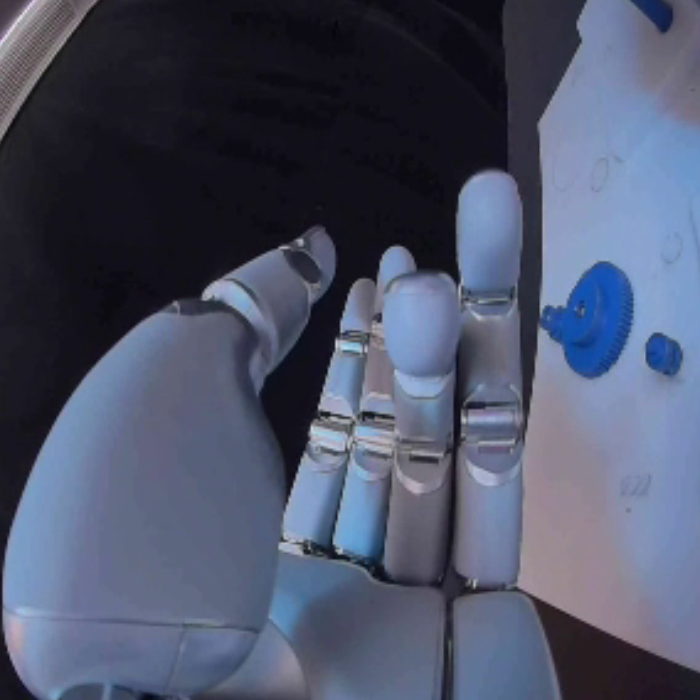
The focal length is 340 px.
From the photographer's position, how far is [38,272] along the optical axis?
558 mm

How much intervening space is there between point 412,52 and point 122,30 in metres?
0.932

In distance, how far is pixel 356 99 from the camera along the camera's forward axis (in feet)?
2.385

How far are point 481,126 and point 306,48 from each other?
47.3 centimetres

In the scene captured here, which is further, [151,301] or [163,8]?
[163,8]

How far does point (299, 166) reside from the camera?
671 mm

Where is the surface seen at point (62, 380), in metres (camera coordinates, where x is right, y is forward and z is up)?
(-0.589, 0.520, -0.050)

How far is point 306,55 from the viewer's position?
29.41 inches

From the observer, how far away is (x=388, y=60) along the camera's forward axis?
30.25 inches

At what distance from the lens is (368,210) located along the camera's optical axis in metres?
0.665

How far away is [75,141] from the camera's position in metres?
0.639

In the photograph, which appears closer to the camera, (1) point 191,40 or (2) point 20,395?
(2) point 20,395

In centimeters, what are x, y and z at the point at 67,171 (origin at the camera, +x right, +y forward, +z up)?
(-71.5, 61.9, 39.7)

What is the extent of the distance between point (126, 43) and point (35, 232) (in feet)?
1.925

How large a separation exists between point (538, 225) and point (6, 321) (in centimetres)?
106.1

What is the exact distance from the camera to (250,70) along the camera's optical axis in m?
0.722

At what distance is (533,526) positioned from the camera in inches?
9.02

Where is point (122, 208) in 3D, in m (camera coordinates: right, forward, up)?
(-0.501, 0.611, 0.268)

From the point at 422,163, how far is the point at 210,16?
73.7cm

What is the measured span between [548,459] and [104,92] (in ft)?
3.809
